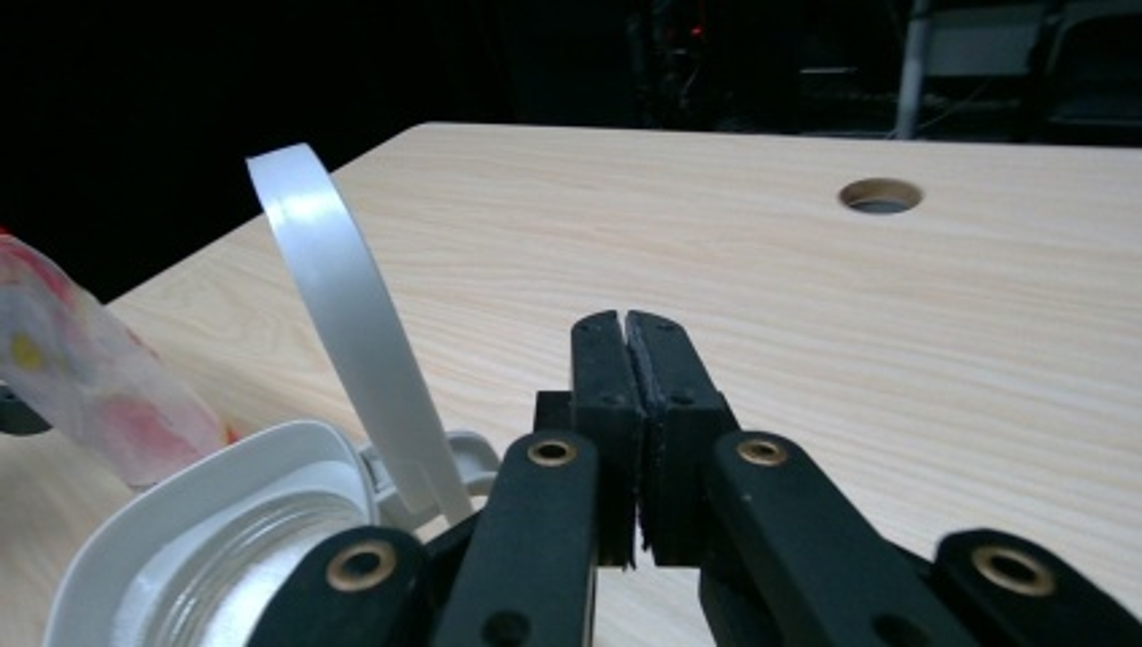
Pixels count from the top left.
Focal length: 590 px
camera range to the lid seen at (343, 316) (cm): 9.0
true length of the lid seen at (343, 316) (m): 0.071
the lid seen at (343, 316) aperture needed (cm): 1.2
